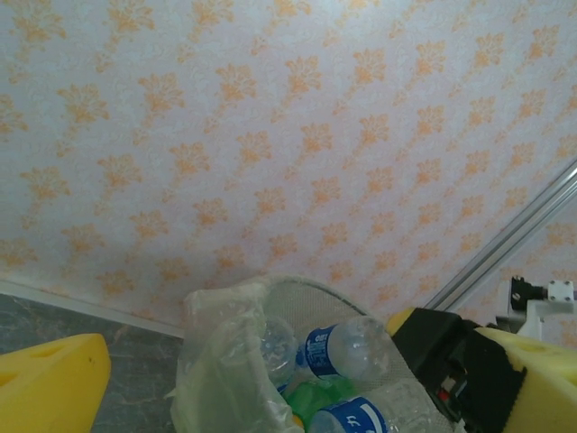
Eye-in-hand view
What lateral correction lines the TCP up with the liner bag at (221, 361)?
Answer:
left: 4.9 cm
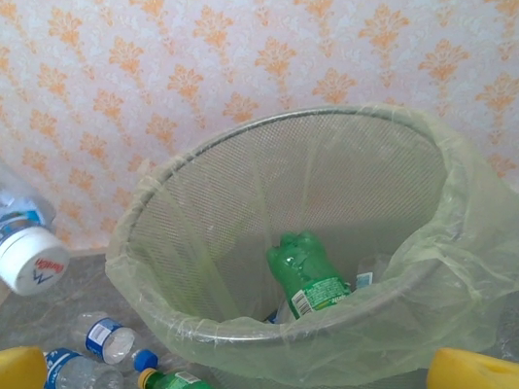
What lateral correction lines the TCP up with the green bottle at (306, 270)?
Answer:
right: 6.8 cm
